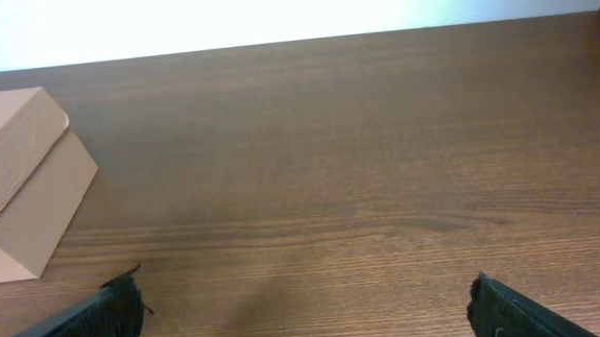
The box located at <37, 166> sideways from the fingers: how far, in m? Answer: Left 0.228 meters
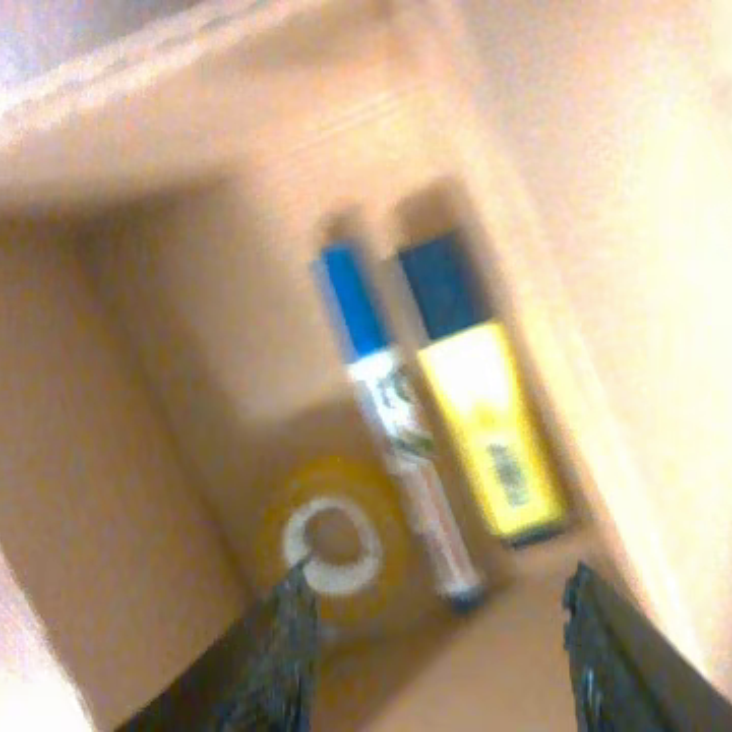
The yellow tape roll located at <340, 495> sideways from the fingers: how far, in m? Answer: Left 0.038 meters
